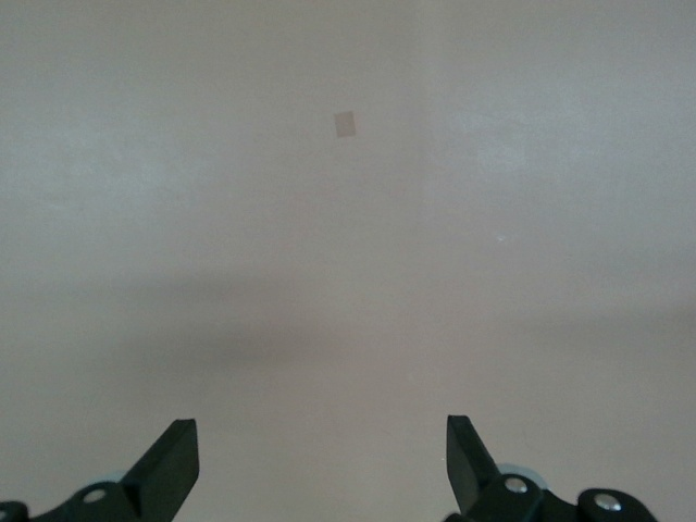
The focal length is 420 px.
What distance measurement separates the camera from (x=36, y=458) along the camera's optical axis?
61.2cm

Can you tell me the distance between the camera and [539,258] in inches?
21.44

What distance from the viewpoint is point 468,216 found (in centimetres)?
53.8

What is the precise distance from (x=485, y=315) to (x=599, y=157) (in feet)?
0.80

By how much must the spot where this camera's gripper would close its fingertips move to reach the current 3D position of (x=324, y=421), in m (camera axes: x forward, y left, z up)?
(0.427, 0.027, -0.157)

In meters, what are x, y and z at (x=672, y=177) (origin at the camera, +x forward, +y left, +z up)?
(0.523, -0.402, 0.110)

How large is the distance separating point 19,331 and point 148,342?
18.3 centimetres

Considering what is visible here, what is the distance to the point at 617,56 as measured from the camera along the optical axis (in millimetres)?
502

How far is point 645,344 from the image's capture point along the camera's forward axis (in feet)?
1.83

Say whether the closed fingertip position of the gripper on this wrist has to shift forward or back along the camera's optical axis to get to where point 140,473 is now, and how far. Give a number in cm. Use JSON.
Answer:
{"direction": "back", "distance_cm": 4.9}

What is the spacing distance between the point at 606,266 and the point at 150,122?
61.3 centimetres

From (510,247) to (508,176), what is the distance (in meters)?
0.09

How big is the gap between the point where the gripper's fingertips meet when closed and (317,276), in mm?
397

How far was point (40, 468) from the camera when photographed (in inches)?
24.21

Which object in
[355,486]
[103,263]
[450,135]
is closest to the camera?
[450,135]

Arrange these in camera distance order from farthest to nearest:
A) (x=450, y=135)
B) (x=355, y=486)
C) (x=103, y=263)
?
(x=355, y=486)
(x=103, y=263)
(x=450, y=135)

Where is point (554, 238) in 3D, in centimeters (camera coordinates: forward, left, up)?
(54.0, -26.1, 3.5)

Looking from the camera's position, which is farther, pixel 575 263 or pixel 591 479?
pixel 591 479

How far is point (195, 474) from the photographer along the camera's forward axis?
0.15 metres

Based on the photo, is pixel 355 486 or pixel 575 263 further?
pixel 355 486

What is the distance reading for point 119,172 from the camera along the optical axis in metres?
0.54

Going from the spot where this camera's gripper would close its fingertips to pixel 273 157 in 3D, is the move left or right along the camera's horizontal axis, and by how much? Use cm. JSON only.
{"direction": "left", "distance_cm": 8.8}

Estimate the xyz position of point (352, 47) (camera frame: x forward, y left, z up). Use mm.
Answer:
(509, -2, 265)

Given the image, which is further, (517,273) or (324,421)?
(324,421)

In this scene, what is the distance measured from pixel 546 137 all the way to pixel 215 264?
1.482 ft

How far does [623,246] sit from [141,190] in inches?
24.69

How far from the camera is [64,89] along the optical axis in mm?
526
